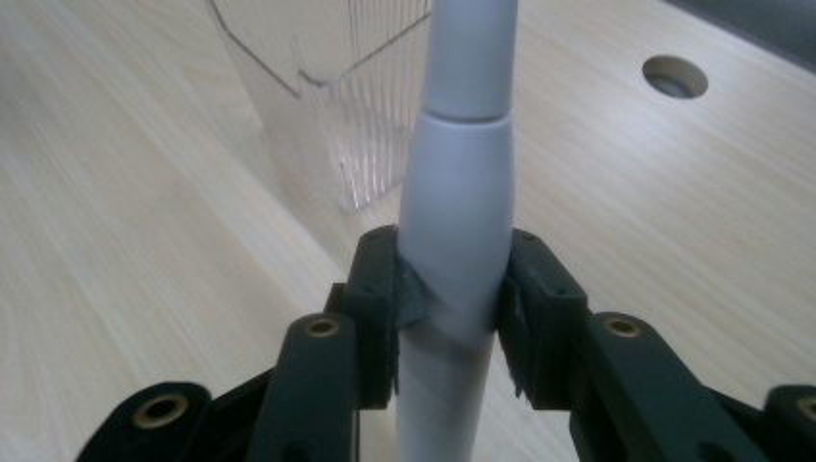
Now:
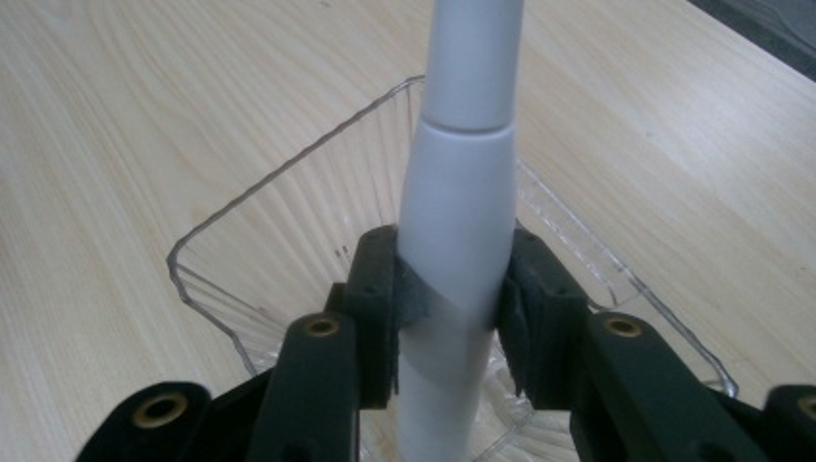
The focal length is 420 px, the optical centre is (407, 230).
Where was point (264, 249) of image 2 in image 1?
[237, 87]
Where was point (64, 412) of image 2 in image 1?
[95, 187]
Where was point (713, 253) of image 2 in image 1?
[549, 66]
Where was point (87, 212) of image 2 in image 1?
[98, 77]
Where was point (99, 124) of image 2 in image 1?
[101, 26]
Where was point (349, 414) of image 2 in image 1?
on the gripper
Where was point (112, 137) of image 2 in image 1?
[113, 33]
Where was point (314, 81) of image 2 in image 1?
out of view
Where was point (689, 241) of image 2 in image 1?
[533, 61]
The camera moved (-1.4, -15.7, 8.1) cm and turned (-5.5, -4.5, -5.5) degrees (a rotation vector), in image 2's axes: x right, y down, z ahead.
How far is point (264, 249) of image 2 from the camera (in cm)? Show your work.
Match in image 1: (237, 87)
Lens distortion: small
Corrected for the turn = (237, 87) rotated by (5.5, 4.5, 5.5) degrees = (285, 31)
Disparity in y = 31 - 249 = -218 px
Pixels from centre = 31 - 230 = -199 px
Depth = (focal length × move down - pixels from centre × move ahead) / disparity = (420 × (-15.7) - (-199) × 8.1) / (-218) = (-6594 - (-1611.9)) / (-218) = -4982.1 / (-218) = 22.9 cm
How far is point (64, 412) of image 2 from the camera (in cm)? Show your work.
Match in image 1: (95, 187)
Lens distortion: small
Corrected for the turn = (95, 187) rotated by (5.5, 4.5, 5.5) degrees = (146, 122)
Disparity in y = 122 - 412 = -290 px
Pixels from centre = 122 - 230 = -108 px
Depth = (focal length × move down - pixels from centre × move ahead) / disparity = (420 × (-15.7) - (-108) × 8.1) / (-290) = (-6594 - (-874.8)) / (-290) = -5719.2 / (-290) = 19.7 cm
